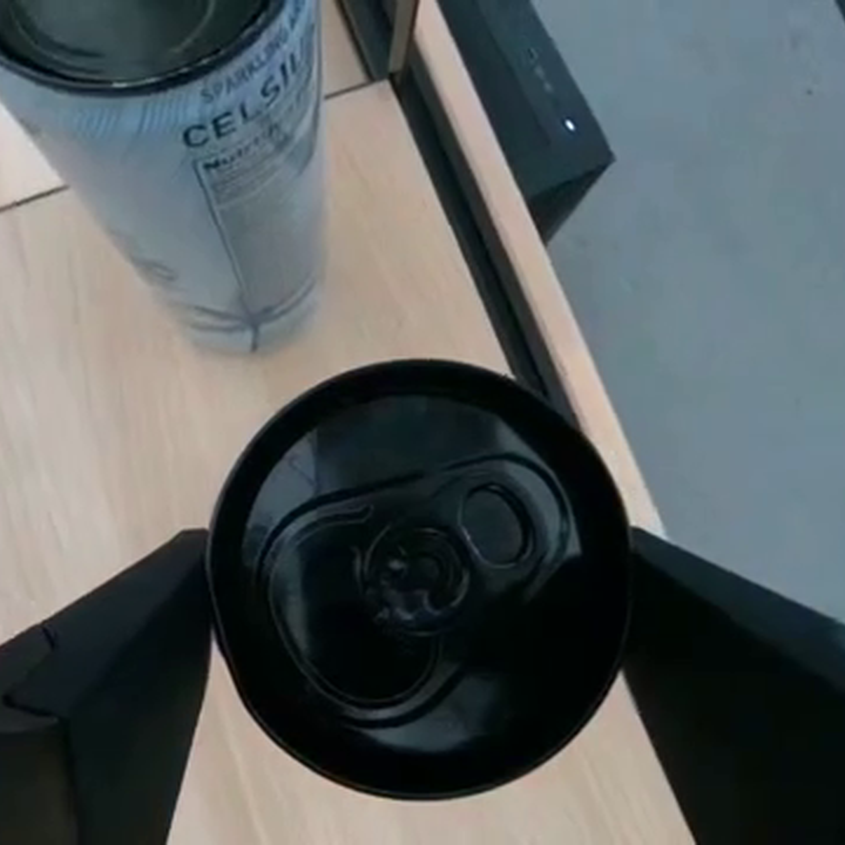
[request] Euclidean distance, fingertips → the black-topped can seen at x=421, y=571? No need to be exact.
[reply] It's 15 mm.
